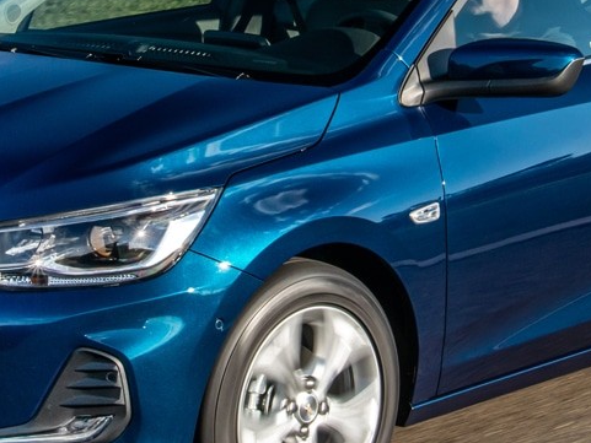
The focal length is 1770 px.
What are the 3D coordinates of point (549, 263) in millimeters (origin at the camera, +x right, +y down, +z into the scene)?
(694, 114, 4826)

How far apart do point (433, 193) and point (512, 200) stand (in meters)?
0.31

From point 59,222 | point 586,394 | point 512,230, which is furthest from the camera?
point 586,394

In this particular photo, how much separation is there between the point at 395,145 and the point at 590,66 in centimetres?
90

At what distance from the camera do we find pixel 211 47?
4.84 metres

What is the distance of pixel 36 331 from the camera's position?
12.5 feet

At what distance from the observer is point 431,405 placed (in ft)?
15.3

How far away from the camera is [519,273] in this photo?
475cm

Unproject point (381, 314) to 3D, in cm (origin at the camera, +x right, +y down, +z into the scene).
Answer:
(21, 23, 441)

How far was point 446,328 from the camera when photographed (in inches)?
181

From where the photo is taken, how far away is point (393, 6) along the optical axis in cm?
489

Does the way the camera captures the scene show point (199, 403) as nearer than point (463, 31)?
Yes

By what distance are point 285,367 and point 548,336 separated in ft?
3.32

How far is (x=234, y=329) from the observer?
4025 mm

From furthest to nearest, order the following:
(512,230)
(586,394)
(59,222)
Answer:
(586,394) → (512,230) → (59,222)

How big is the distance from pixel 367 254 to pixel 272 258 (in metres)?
0.36

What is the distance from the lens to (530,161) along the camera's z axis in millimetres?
4725

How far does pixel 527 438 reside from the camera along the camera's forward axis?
516cm

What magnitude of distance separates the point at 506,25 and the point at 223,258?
1.42 meters

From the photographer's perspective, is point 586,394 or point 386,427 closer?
point 386,427

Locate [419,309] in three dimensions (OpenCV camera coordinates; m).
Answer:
(0.31, 0.22, 4.49)

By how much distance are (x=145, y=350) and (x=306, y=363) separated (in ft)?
1.78

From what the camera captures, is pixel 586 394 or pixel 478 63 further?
pixel 586 394
